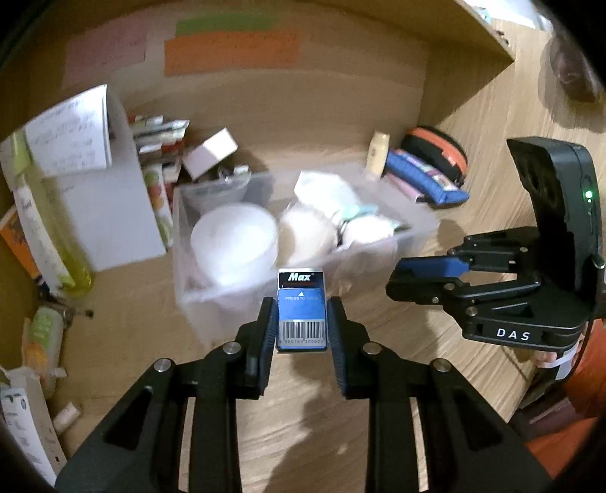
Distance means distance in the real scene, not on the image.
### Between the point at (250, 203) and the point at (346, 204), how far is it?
~12.3 cm.

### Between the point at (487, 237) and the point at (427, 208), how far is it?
~25.9 cm.

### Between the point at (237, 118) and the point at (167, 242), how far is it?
~21.3 cm.

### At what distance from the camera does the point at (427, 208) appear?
~39.2 cm.

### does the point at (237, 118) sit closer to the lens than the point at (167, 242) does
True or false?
False.

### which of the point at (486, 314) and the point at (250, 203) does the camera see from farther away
The point at (250, 203).

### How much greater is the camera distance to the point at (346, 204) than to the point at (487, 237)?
~11.0 cm.

